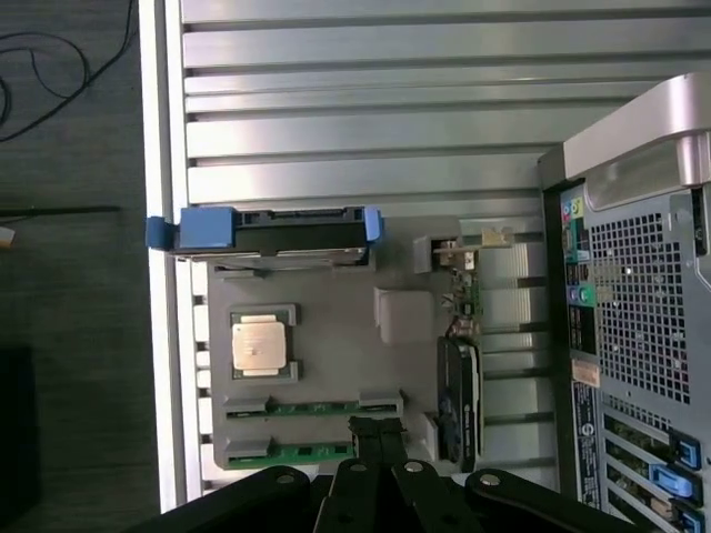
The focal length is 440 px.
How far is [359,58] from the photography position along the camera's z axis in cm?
38.7

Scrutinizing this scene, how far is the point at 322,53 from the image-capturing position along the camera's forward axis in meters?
0.386

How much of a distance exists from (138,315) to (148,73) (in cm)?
97.6

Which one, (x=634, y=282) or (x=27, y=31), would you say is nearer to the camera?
(x=634, y=282)

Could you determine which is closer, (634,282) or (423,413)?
(634,282)

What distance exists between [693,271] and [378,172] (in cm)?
23.8

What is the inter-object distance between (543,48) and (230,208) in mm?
334

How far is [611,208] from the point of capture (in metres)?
0.302

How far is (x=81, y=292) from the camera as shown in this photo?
1.211m

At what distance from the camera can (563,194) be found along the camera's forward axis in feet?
1.196

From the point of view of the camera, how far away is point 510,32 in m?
0.390

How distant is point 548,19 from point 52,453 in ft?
4.860

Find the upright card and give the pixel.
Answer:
[460,389]

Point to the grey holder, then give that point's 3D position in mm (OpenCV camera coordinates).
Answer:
[334, 333], at (-17, 52, 371)

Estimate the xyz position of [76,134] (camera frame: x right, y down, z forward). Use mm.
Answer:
(-792, -389, 1231)

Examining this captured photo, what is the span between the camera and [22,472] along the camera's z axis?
1189 millimetres

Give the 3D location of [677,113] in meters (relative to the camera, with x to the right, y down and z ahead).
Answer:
(0.167, -0.082, 0.224)

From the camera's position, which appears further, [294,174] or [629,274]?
[294,174]

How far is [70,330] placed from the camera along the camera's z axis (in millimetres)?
1207
